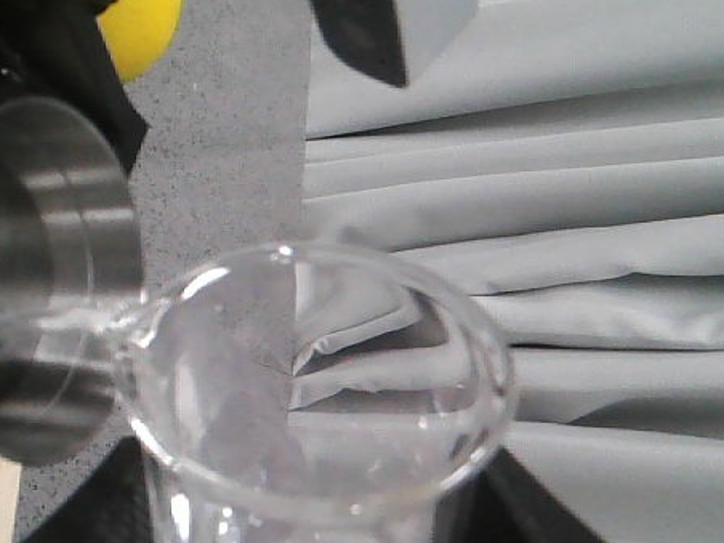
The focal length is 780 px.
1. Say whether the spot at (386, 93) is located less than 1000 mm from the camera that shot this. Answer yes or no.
Yes.
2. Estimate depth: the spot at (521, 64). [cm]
63 cm.
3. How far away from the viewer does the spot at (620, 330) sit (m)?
0.55 m.
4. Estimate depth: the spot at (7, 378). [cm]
11 cm.
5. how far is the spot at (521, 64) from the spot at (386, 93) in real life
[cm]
11 cm.
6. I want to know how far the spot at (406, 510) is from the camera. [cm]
9 cm.
